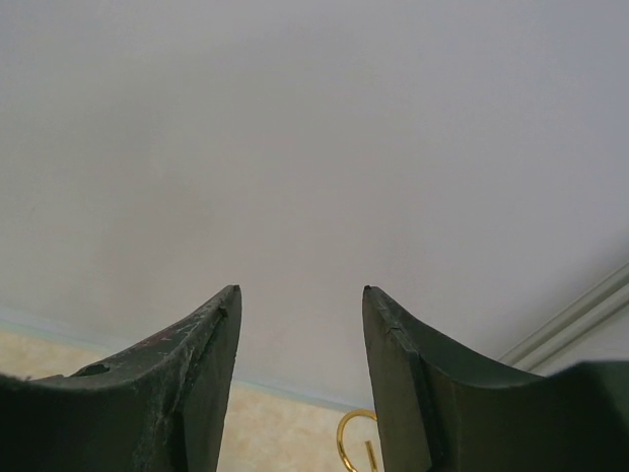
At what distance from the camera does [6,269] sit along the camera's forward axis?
0.481 meters

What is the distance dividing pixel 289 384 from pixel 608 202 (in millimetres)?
488

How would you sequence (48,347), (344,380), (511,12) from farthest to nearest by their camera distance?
(344,380), (48,347), (511,12)

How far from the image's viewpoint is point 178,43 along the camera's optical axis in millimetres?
320

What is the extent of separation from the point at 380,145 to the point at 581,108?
17.9 cm

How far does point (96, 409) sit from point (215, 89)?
0.338 meters

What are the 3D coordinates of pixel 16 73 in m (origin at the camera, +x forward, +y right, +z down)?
(0.335, -0.255, -0.139)

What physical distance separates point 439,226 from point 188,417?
1.299ft

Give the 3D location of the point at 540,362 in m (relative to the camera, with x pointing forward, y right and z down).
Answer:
(0.544, 0.311, 0.175)

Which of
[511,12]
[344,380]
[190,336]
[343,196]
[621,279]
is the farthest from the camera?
[344,380]

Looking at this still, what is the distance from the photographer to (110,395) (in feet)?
0.160

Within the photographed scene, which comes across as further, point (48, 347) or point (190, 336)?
point (48, 347)

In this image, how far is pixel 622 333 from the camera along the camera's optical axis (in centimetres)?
46.5

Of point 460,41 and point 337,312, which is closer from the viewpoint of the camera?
point 460,41

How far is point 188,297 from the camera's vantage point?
0.514 meters

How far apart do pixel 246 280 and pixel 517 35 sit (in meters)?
0.374

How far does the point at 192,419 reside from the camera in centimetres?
8.3

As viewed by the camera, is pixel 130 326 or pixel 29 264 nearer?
pixel 29 264

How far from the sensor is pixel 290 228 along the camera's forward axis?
0.442m

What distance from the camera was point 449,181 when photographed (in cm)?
40.1

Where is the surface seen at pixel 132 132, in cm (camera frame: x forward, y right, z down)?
(37.0, -17.1, -9.7)

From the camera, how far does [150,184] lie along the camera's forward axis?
0.407 meters

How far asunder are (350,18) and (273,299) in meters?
0.337
